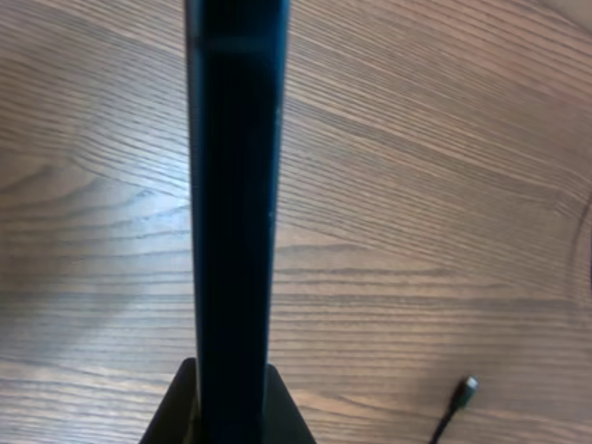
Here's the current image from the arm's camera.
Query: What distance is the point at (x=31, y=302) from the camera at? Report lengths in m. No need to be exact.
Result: 0.26
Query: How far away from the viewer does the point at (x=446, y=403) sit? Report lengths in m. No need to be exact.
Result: 0.43
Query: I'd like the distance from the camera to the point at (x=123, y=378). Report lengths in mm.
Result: 292
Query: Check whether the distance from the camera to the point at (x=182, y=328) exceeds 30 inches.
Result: no
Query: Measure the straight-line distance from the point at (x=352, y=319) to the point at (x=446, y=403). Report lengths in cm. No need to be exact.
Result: 14
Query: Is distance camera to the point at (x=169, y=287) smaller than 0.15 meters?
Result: no
